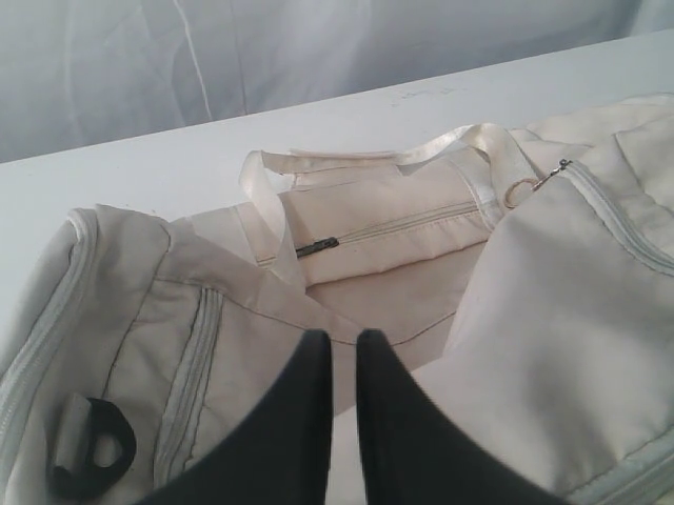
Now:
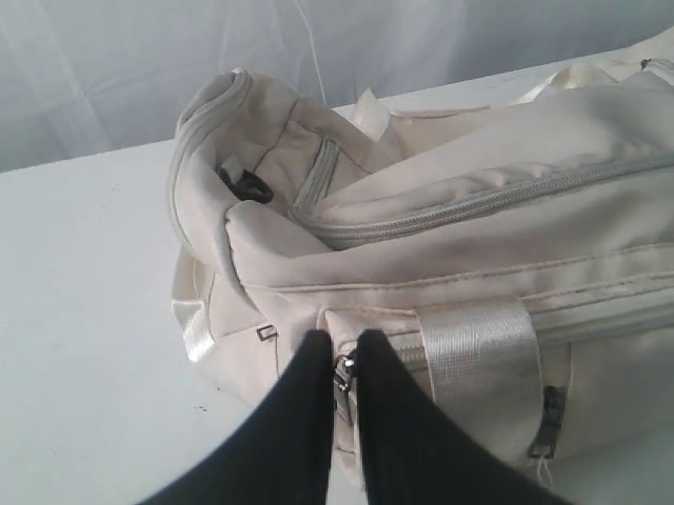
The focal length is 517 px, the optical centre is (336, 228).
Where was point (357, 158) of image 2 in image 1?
[246, 300]
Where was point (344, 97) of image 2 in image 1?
[231, 95]
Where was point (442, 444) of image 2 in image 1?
on the gripper
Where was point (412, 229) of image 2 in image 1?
out of view
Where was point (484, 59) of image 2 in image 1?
[389, 57]
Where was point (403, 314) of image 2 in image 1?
out of view
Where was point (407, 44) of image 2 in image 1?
[303, 40]
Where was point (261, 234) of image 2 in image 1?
out of view
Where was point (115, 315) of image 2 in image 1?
out of view
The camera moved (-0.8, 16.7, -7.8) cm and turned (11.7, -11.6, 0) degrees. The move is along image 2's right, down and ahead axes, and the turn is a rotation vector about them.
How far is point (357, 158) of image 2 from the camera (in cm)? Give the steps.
Match in image 1: (246, 300)
Lens distortion: small
Corrected for the turn = (246, 300) rotated by (-11.7, 11.6, 0) degrees = (350, 411)
Parallax in y = 411 - 158 = 253 px
Pixels from centre = 411 - 228 = 183 px
Depth = (focal length · move down - pixels from centre · move ahead) / parallax = (517 · 16.7 - 183 · (-7.8)) / 253 = (8633.9 - (-1427.4)) / 253 = 10061.3 / 253 = 39.8 cm
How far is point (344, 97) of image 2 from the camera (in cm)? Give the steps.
Match in image 1: (231, 95)
Lens distortion: small
Corrected for the turn = (231, 95) rotated by (-11.7, 11.6, 0) degrees = (339, 205)
Parallax in y = 205 - 97 = 108 px
Pixels from centre = 205 - 228 = -23 px
Depth = (focal length · move down - pixels from centre · move ahead) / parallax = (517 · 16.7 - (-23) · (-7.8)) / 108 = (8633.9 - 179.4) / 108 = 8454.5 / 108 = 78.3 cm
